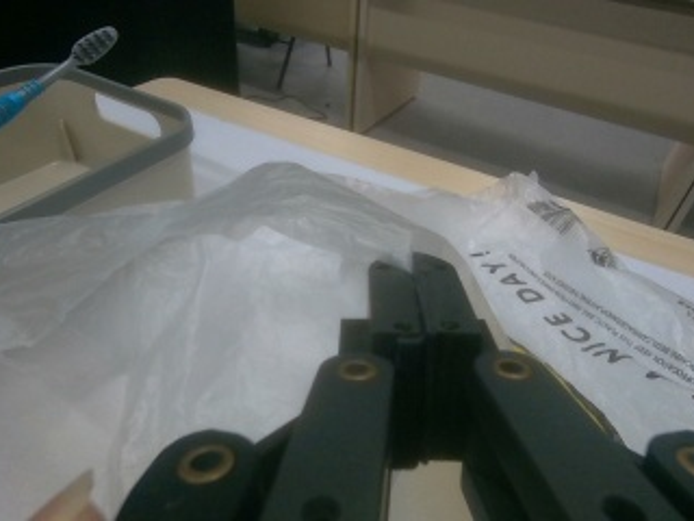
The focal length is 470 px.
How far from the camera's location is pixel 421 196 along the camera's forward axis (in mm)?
412

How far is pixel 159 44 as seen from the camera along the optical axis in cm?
106.1

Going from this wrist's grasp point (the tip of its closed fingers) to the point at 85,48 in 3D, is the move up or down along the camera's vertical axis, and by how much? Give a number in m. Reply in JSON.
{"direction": "up", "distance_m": 0.136}

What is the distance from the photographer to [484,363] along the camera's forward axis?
0.070 metres

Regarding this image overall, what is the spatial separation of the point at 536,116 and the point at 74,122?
224.0 cm

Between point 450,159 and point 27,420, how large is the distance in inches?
71.91

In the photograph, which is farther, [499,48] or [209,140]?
[499,48]

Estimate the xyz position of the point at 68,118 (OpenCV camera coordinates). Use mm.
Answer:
(-257, -131, 443)

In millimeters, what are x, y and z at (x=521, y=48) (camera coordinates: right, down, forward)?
(551, -667, 1458)

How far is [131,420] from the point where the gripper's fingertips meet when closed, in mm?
210

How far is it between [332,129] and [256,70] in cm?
205.8

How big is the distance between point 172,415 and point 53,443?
6.2cm

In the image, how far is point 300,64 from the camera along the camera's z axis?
252.4 centimetres

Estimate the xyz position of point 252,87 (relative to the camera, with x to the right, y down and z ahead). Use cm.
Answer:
(-44.7, -82.3, 226.4)

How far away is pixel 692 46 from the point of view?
122.4cm

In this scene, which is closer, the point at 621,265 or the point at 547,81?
the point at 621,265

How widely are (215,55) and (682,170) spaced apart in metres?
1.514

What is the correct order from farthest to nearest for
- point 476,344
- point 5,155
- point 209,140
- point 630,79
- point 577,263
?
point 630,79 > point 209,140 > point 5,155 > point 577,263 > point 476,344

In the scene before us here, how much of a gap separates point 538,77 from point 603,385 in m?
1.446

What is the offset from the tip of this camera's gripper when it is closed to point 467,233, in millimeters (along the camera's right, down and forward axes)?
(84, -28, 265)

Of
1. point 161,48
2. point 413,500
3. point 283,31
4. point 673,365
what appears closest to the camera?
point 413,500

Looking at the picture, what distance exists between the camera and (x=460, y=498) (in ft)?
0.767

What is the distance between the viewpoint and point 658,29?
4.071ft

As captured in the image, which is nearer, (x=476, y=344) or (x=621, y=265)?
(x=476, y=344)

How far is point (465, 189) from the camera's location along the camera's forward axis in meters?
0.492

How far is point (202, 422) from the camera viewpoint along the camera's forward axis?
249mm

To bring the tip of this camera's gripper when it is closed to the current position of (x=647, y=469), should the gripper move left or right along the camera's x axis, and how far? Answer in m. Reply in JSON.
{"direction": "right", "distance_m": 0.022}
